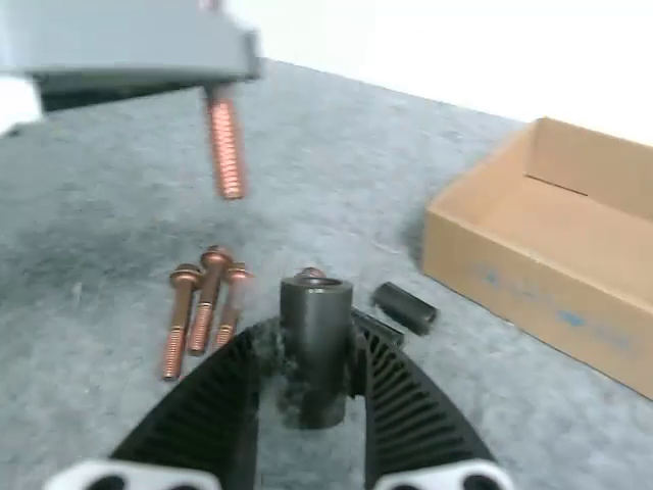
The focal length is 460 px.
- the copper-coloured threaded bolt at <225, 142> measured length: 0.030 meters
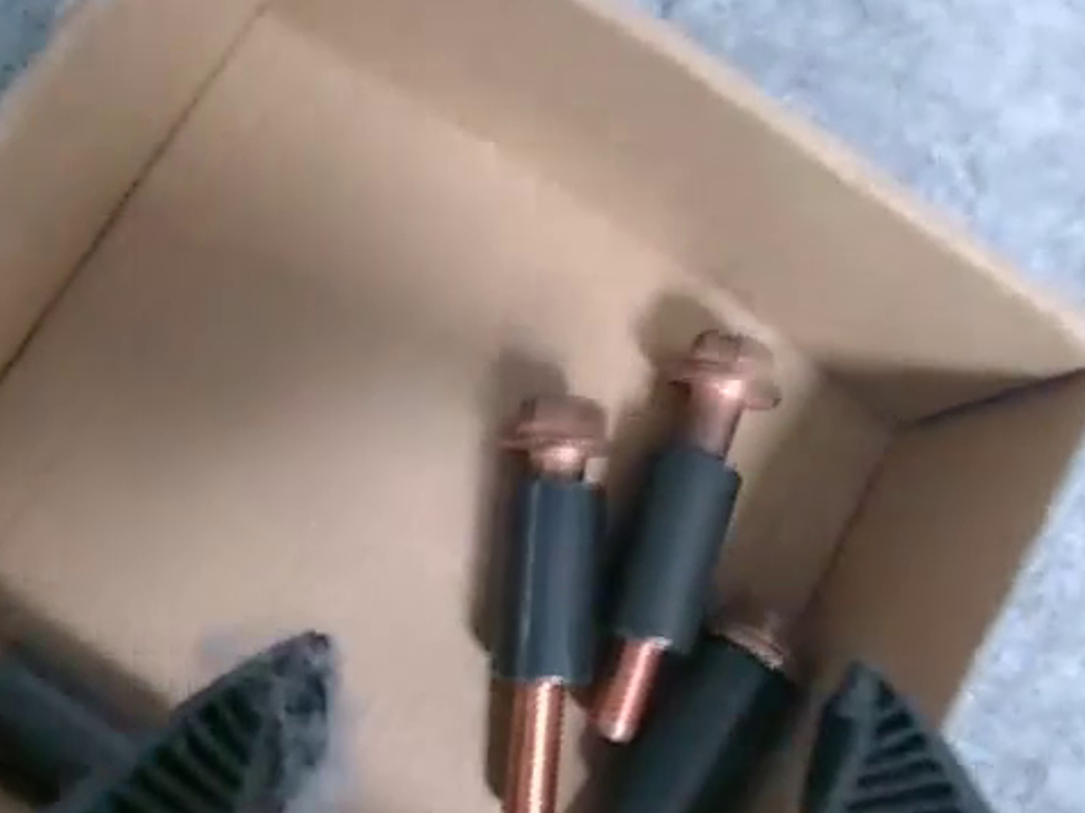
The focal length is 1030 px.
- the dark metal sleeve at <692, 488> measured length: 0.035 meters
